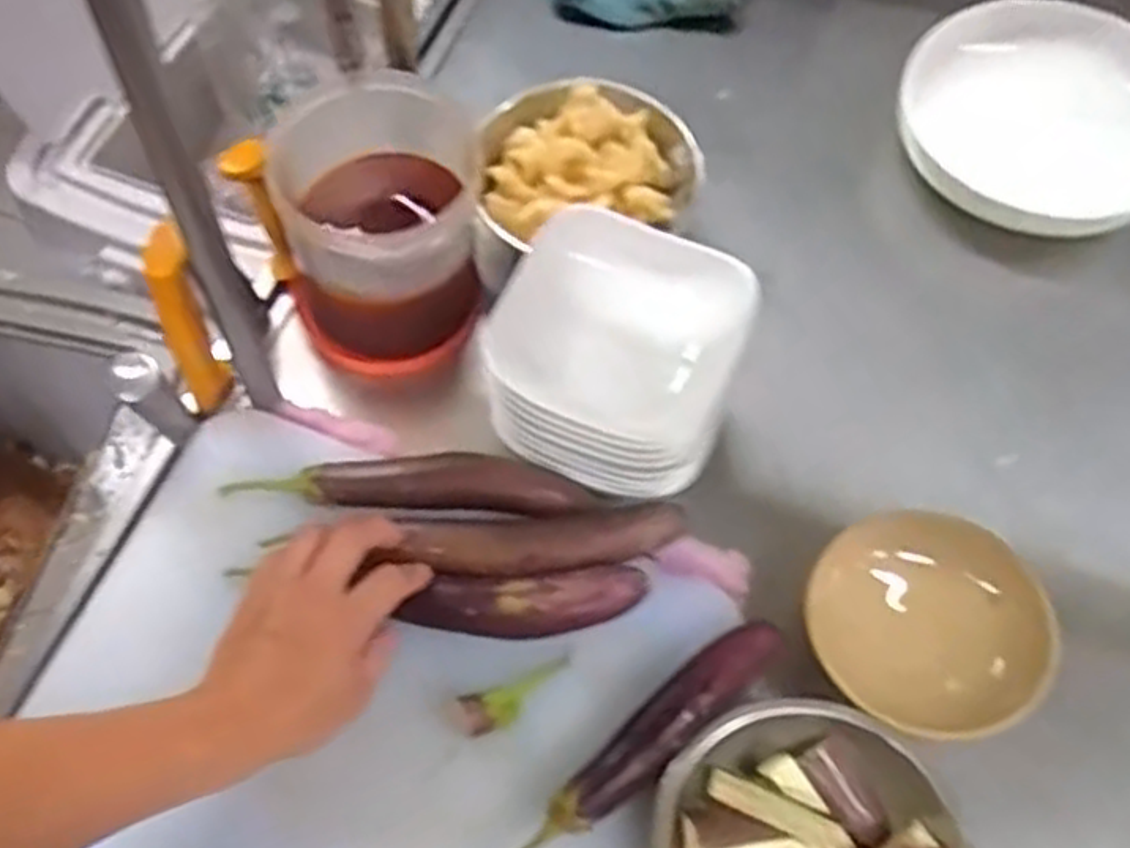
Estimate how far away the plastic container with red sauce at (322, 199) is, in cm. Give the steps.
Endpoints: (376, 73), (376, 363)
Real span ≈ 20.7 cm
Span in pixels = 363 - 73 = 290 px
Focal length ≈ 1040 px
Depth = focal length * real span / span in pixels = 1040 * 20.7 / 290 = 74.2 cm
